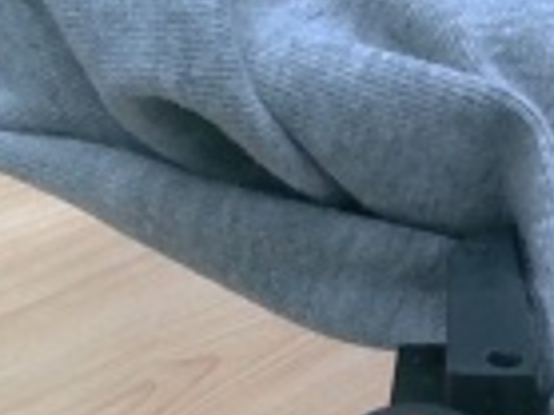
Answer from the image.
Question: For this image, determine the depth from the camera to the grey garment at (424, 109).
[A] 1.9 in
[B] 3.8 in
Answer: [B] 3.8 in

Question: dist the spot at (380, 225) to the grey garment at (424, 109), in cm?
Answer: 1.7 cm

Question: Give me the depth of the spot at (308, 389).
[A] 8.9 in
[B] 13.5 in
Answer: [B] 13.5 in

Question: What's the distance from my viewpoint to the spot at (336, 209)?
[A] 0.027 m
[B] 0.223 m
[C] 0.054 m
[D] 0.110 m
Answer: [D] 0.110 m

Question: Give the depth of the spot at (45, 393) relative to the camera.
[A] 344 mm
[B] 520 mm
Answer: [A] 344 mm

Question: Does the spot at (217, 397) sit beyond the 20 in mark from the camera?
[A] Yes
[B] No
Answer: [B] No

